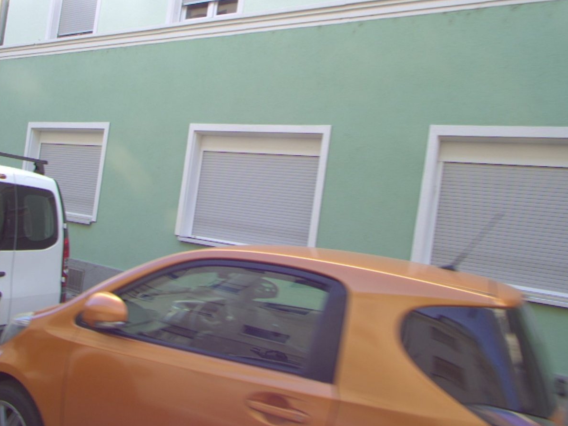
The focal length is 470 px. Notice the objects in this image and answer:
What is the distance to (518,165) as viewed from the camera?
5251 mm

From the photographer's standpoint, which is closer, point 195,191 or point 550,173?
point 550,173

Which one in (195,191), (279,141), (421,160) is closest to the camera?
(421,160)

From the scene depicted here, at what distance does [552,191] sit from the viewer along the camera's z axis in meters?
5.10

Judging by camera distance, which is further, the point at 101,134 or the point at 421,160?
the point at 101,134

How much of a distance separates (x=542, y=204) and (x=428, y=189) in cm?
110

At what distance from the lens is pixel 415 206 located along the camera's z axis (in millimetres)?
5492

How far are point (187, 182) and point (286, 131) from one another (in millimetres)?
1687

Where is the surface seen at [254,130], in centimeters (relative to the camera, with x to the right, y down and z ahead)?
(-41, -107, 638)

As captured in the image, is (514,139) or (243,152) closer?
(514,139)

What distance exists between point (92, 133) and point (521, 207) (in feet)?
21.6

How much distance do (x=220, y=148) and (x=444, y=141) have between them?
302cm

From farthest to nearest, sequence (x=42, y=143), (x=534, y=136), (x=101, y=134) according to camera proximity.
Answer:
(x=42, y=143) > (x=101, y=134) > (x=534, y=136)

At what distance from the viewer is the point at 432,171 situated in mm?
5435

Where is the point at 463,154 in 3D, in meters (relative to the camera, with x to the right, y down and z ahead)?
(1.96, -0.62, 5.50)

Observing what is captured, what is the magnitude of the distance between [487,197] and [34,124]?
7.69 metres

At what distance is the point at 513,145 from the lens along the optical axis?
529 cm

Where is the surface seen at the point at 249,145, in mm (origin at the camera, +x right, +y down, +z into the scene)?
(-499, -907, 6627)

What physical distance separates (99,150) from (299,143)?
12.4ft

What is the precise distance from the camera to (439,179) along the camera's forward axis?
18.3ft

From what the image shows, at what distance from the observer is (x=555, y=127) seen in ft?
16.4

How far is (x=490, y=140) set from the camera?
17.4 feet

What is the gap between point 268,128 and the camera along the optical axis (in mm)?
6315
